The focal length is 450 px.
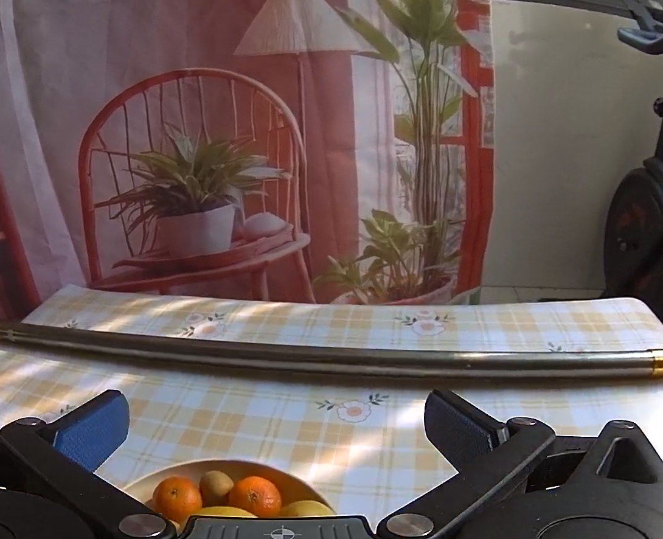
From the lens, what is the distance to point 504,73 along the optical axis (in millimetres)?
1233

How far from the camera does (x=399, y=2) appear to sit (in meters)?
0.775

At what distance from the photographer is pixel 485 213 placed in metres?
1.061

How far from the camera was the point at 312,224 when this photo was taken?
888mm

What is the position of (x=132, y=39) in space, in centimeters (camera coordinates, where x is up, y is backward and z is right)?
(36.7, -60.1, -30.2)

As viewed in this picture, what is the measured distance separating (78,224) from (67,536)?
75.2 centimetres

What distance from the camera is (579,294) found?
4.714 feet

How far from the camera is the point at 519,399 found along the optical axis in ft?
1.317

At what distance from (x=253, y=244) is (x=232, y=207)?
0.083m

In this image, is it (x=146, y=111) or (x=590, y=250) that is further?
(x=590, y=250)

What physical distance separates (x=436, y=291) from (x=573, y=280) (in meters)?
0.717

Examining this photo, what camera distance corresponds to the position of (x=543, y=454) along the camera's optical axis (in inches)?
3.02

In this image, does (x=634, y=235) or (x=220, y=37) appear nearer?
(x=220, y=37)

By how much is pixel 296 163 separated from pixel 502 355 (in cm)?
53.7

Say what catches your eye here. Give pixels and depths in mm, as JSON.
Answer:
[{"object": "cream bowl", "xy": [296, 485], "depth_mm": 303}, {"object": "printed curtain", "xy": [207, 103], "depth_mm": 699}, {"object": "table", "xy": [236, 408], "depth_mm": 416}, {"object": "brown kiwi", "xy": [217, 484], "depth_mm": 300}, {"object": "long metal rod", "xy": [329, 350], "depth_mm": 448}]

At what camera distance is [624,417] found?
14.02 inches

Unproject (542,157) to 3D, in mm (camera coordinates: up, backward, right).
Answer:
(356, -1313, 682)

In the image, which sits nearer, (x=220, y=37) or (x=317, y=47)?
(x=220, y=37)
